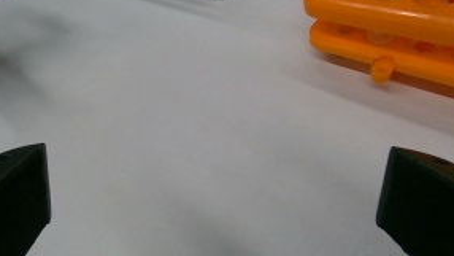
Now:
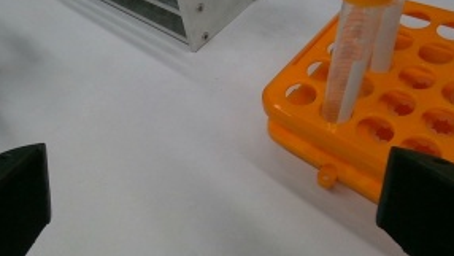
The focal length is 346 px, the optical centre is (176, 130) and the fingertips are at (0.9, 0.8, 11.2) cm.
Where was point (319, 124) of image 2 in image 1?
[371, 4]
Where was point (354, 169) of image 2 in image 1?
[415, 55]
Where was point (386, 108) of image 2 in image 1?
out of view
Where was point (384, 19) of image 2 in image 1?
out of view
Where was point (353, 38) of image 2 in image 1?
out of view
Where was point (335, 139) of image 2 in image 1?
[391, 13]
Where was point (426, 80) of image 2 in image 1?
out of view
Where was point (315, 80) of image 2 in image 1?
out of view
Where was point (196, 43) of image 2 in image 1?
out of view
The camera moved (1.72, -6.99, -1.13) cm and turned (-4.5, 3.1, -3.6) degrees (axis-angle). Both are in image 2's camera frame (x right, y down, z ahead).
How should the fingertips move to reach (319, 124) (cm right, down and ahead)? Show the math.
Match in image 1: (371, 4)
Lens distortion: small
With the camera's turn undone = (371, 4) rotated by (4.5, -3.1, 3.6) degrees = (361, -11)
Disparity in y = -11 - 124 = -135 px
Pixels from centre = -11 - 130 = -141 px
Depth = (focal length * move down - pixels from centre * move ahead) / disparity = (346 * (-6.99) - (-141) * (-1.13)) / (-135) = (-2418.54 - 159.33) / (-135) = -2577.87 / (-135) = 19.1 cm
Right of the camera = (x - centre x) * depth / focal length = (319 - 176) * 19.1 / 346 = 7.9 cm
Down from the camera = (y - centre y) * depth / focal length = (124 - 130) * 19.1 / 346 = -0.3 cm
From the fingertips = (right, down, depth) - fingertips = (7.9, -0.3, 19.1) - (0.9, 0.8, 11.2) = (7.0, -1.1, 7.9) cm
Would the fingertips close on that exact spot? no
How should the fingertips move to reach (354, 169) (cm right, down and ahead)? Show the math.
Match in image 1: (415, 55)
Lens distortion: small
With the camera's turn undone = (415, 55) rotated by (4.5, -3.1, 3.6) degrees = (397, 44)
Disparity in y = 44 - 169 = -125 px
Pixels from centre = 44 - 130 = -86 px
Depth = (focal length * move down - pixels from centre * move ahead) / disparity = (346 * (-6.99) - (-86) * (-1.13)) / (-125) = (-2418.54 - 97.18) / (-125) = -2515.72 / (-125) = 20.1 cm
Right of the camera = (x - centre x) * depth / focal length = (354 - 176) * 20.1 / 346 = 10.3 cm
Down from the camera = (y - centre y) * depth / focal length = (169 - 130) * 20.1 / 346 = 2.3 cm
From the fingertips = (right, down, depth) - fingertips = (10.3, 2.3, 20.1) - (0.9, 0.8, 11.2) = (9.4, 1.5, 8.9) cm
Would the fingertips close on that exact spot? no
